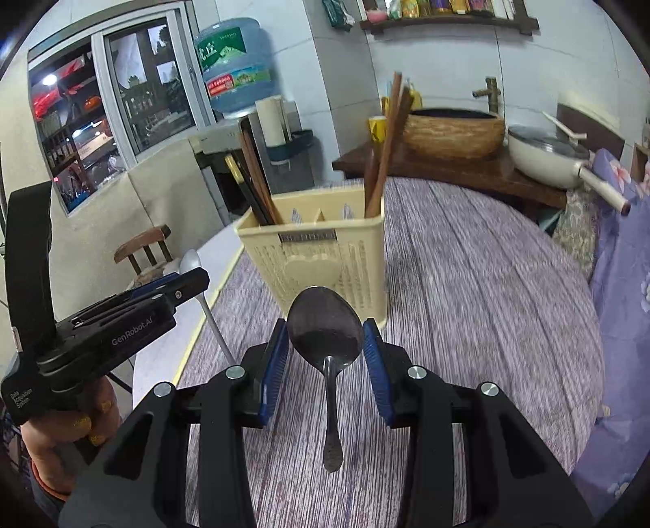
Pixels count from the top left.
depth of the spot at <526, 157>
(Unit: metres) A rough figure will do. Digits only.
0.46
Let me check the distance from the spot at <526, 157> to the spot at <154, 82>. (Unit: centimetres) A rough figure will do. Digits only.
138
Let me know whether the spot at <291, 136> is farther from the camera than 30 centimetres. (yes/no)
yes
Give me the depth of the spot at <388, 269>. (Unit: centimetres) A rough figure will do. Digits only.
37
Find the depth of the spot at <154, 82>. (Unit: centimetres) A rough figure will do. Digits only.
67
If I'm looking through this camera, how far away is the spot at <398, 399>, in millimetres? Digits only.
65
